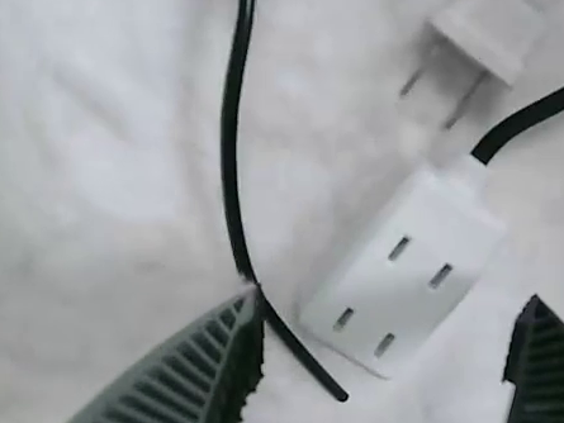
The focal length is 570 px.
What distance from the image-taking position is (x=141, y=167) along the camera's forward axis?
15.0 cm

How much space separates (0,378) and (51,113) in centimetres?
8.7

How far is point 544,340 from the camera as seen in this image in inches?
4.03

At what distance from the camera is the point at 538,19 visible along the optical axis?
0.117 m

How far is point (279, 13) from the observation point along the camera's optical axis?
133 mm

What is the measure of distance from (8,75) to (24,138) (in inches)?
0.64

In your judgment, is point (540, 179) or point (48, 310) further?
point (48, 310)

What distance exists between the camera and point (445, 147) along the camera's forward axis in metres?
0.141

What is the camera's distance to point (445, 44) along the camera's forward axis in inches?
5.20

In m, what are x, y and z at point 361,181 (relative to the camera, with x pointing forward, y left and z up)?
(0.146, -0.021, 0.008)

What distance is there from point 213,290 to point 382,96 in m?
0.070

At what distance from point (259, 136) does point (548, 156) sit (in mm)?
72

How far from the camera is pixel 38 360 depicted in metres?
0.176

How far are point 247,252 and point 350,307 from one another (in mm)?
33

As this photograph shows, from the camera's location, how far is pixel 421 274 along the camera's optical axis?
0.136 m

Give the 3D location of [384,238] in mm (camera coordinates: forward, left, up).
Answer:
(134, -24, -6)

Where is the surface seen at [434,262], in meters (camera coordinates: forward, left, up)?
(0.135, -0.036, -0.012)

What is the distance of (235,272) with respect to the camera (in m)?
0.159

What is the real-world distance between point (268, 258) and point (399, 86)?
0.057 metres

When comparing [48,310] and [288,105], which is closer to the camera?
[288,105]
